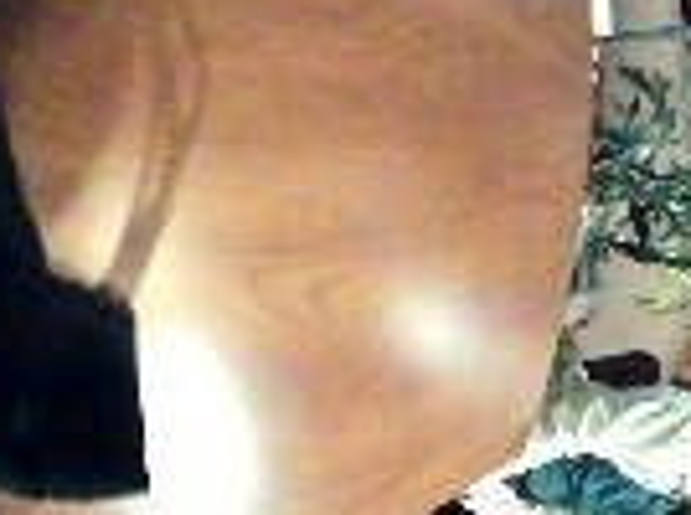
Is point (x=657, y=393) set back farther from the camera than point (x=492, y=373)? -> yes
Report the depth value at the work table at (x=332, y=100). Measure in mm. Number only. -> 211
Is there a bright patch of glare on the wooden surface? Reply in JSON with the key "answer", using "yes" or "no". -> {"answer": "yes"}
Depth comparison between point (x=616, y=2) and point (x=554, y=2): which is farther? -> point (x=616, y=2)
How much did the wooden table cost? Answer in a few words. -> Can't tell from the photo.
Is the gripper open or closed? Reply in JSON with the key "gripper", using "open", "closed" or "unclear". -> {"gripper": "unclear"}
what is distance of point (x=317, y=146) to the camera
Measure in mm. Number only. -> 215
